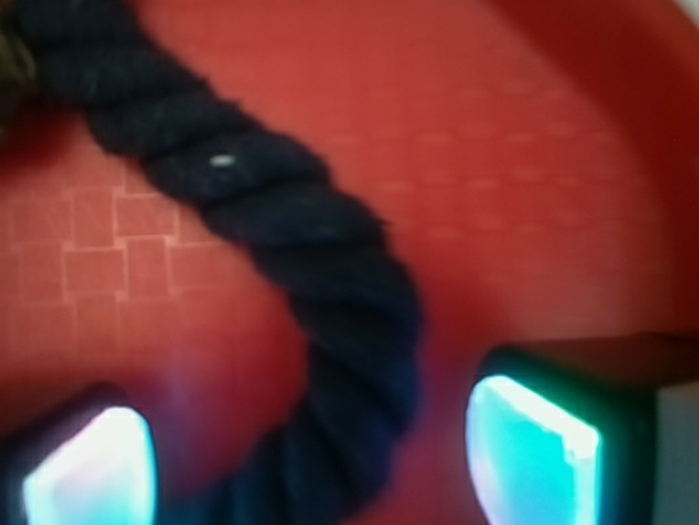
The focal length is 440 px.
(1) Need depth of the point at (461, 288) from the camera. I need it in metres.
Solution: approximately 0.078 m
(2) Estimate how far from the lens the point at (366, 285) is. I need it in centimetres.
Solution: approximately 6.1 cm
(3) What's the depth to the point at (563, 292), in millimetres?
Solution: approximately 81 mm
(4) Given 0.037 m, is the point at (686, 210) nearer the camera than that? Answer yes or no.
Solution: no
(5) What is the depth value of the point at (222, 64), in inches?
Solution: approximately 2.8 in
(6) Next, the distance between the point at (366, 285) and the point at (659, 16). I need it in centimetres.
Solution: approximately 6.8 cm
